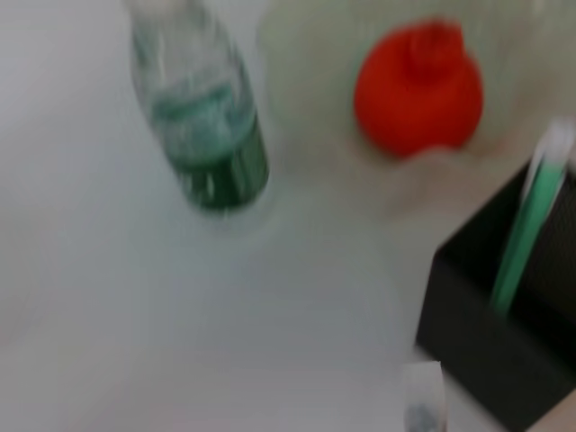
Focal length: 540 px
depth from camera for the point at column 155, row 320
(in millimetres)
337
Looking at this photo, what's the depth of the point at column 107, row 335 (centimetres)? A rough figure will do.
34
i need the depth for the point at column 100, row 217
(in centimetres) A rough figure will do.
38
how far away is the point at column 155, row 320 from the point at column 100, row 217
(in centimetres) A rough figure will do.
9
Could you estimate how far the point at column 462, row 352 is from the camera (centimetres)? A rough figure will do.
27
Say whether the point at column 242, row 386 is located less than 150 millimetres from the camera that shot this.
no
